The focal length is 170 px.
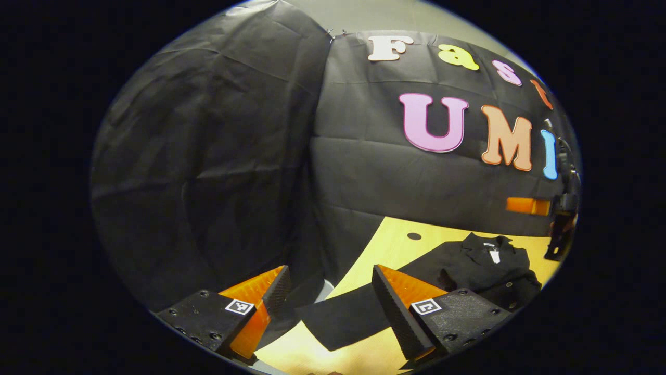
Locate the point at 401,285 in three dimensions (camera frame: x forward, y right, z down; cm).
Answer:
(9.6, 5.1, 8.1)

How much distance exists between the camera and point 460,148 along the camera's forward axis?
503 millimetres

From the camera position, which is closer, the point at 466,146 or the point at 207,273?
the point at 207,273

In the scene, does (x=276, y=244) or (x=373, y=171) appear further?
(x=373, y=171)

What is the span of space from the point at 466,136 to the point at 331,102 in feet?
2.19

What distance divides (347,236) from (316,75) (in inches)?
37.96

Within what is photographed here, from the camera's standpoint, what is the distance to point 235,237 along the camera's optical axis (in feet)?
1.37

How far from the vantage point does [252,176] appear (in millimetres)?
449

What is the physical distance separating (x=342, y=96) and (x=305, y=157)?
40.4 cm

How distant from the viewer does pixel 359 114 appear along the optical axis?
69.2cm

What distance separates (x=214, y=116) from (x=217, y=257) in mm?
431

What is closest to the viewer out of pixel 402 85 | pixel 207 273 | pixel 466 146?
pixel 207 273

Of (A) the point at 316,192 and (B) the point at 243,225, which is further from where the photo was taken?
(A) the point at 316,192

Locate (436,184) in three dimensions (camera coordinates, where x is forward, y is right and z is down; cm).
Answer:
(57.8, 42.5, -2.2)

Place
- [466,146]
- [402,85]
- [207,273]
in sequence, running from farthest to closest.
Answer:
[402,85], [466,146], [207,273]

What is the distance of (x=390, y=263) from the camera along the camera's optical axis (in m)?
0.34

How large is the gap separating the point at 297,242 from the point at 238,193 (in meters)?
0.40

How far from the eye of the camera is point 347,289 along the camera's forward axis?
25.8 centimetres

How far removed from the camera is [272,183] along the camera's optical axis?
1.759ft

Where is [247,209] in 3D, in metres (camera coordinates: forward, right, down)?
(0.453, -0.261, 0.068)

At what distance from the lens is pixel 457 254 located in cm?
31.3

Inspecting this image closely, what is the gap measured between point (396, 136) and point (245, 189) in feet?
2.03

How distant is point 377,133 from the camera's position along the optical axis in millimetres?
670
